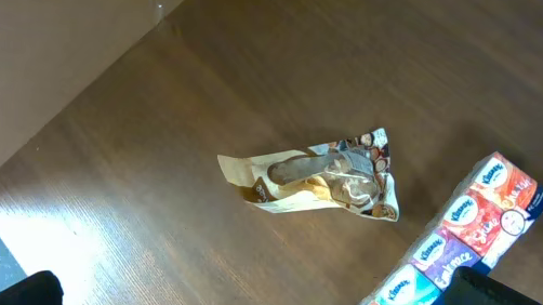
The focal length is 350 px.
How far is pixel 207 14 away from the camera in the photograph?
21.67 inches

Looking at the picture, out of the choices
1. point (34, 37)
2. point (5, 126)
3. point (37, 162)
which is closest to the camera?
point (34, 37)

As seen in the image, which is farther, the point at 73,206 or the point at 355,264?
the point at 73,206

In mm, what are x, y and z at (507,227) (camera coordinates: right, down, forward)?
(249, 79, 364)

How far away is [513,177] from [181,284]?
1.345ft

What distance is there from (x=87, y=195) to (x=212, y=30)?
30.3cm

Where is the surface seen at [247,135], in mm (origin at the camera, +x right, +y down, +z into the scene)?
(-34, -23, 488)

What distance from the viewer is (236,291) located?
43.3 centimetres

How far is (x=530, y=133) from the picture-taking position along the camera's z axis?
448 mm

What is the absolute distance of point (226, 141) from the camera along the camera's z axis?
1.606 feet

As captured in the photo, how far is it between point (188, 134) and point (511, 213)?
0.403 m

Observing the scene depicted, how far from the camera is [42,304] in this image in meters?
0.082

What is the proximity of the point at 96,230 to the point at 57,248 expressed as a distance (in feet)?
0.196

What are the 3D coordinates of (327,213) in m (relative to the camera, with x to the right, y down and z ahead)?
(0.071, 0.078, 0.447)

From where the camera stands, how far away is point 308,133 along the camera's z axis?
48.0 centimetres

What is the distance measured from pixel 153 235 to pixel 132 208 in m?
0.049

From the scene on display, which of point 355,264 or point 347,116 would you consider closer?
point 355,264

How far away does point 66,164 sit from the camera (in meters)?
0.506

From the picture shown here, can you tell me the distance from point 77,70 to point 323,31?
360mm

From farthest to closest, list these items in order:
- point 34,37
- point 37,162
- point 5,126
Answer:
point 37,162
point 5,126
point 34,37

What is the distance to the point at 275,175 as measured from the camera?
432 mm

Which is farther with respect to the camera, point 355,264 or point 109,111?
point 109,111

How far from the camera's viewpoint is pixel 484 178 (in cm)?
38.3
